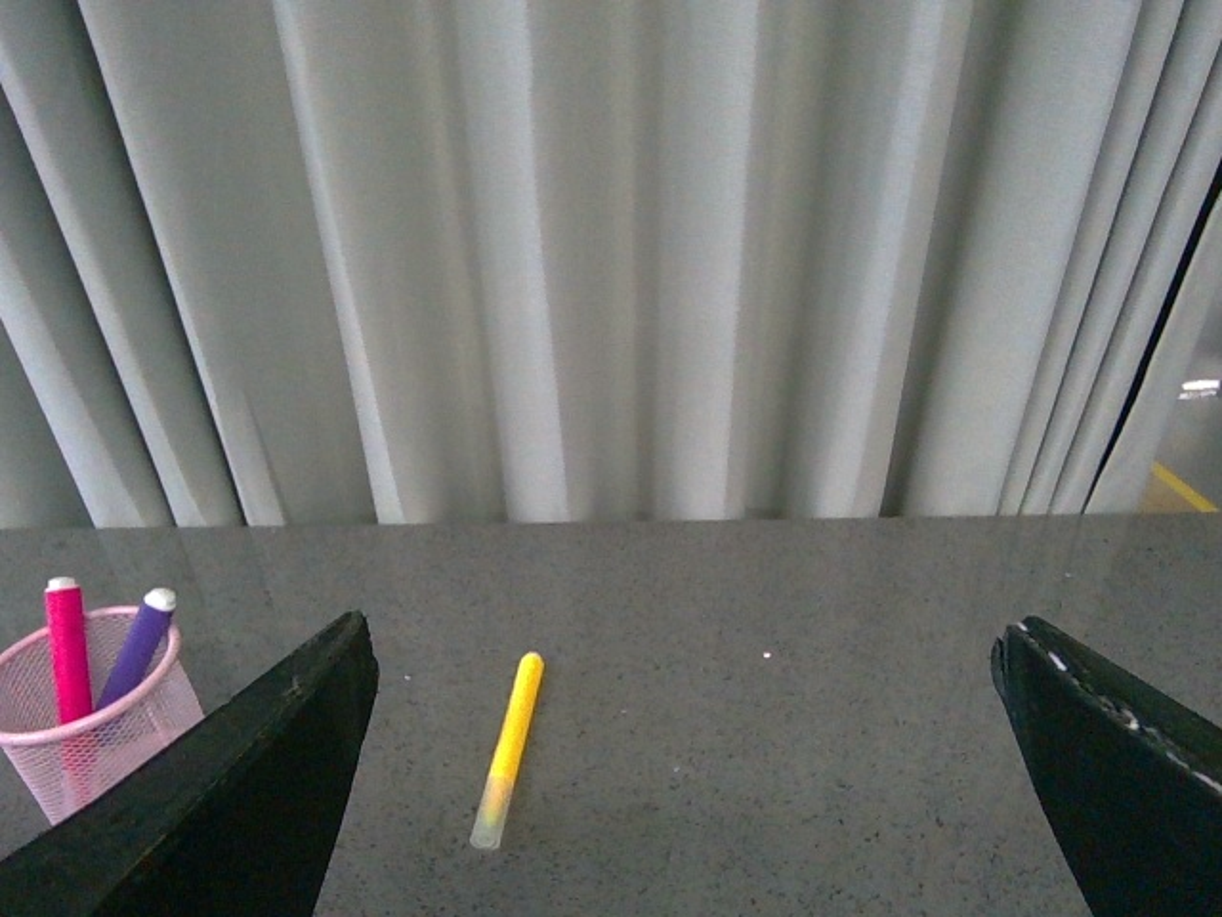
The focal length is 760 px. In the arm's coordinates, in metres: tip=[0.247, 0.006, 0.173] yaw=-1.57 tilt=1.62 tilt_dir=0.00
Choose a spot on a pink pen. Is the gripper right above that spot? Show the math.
Pink pen: at (65, 606)
Going straight down, the gripper lands: below the image
Gap right in the image ≈ -0.289 m
Gap up in the image ≈ 0.228 m
Image right, in the arm's axes = (cos(yaw), sin(yaw)) = (cos(-1.57), sin(-1.57)) = (0.001, -1.000)
Image up, in the arm's axes = (-sin(yaw), cos(yaw)) = (1.000, 0.001)
Move = gap right × image right + gap up × image up = -0.289 × (0.001, -1.000) + 0.228 × (1.000, 0.001) = (0.228, 0.289) m
New position = tip + move = (0.247, 0.006) + (0.228, 0.289) = (0.475, 0.295) m
Distance to move = √(0.228² + 0.289²) = 0.368 m
Lined up (within 0.02 m)? 0.368 ≥ 0.02, so no
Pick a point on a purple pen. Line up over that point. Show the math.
Purple pen: at (149, 621)
Going straight down, the gripper lands: below the image
Gap right in the image ≈ -0.247 m
Gap up in the image ≈ 0.225 m
Image right, in the arm's axes = (cos(yaw), sin(yaw)) = (cos(-1.57), sin(-1.57)) = (0.001, -1.000)
Image up, in the arm's axes = (-sin(yaw), cos(yaw)) = (1.000, 0.001)
Move = gap right × image right + gap up × image up = -0.247 × (0.001, -1.000) + 0.225 × (1.000, 0.001) = (0.225, 0.247) m
New position = tip + move = (0.247, 0.006) + (0.225, 0.247) = (0.472, 0.253) m
Distance to move = √(0.225² + 0.247²) = 0.334 m
Lined up before moving (within 0.02 m)? 0.334 ≥ 0.02, so no
